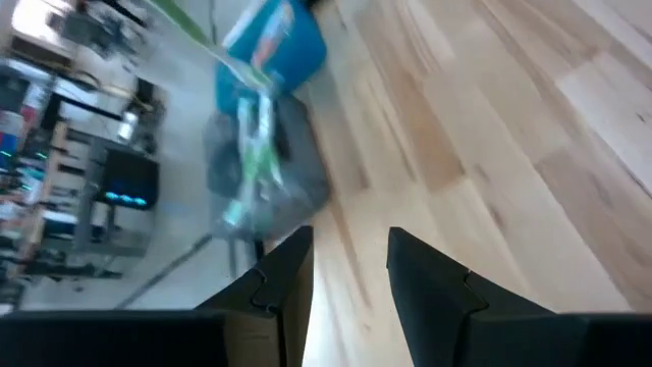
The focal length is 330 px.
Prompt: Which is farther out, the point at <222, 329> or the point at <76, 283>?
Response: the point at <76, 283>

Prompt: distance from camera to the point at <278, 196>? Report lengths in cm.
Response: about 36 cm

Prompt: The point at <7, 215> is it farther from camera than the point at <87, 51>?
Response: no

